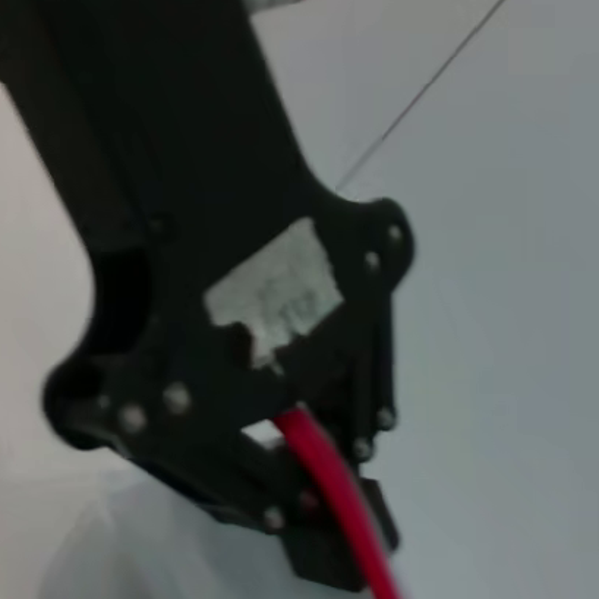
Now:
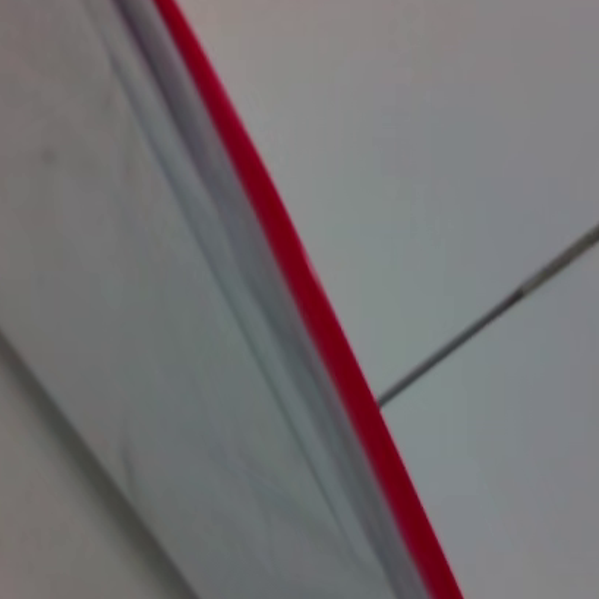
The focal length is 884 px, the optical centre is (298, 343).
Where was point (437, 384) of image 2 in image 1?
out of view
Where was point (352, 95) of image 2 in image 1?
[555, 564]
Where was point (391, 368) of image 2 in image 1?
out of view
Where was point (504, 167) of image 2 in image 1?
out of view
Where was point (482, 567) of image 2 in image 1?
out of view
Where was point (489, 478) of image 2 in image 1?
out of view
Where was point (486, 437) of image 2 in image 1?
out of view
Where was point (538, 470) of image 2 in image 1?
out of view
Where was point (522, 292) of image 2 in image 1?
out of view
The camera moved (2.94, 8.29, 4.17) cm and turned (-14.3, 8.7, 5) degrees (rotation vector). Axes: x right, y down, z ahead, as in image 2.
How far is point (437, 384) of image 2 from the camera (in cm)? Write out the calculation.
In image 1: out of view, so can't triangulate
Depth ≈ 34.0 cm
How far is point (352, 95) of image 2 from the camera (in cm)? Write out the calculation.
In image 1: (555, 564)
Lens distortion: small
Corrected for the turn = (555, 564) rotated by (14.3, -8.7, -5) degrees = (417, 319)
Disparity in y = 319 - 95 = 224 px
Pixels from centre = 319 - 343 = -24 px
Depth = (focal length * move down - pixels from centre * move ahead) / disparity = (884 * 8.29 - (-24) * 4.17) / 224 = (7328.36 - (-100.08)) / 224 = 7428.44 / 224 = 33.2 cm
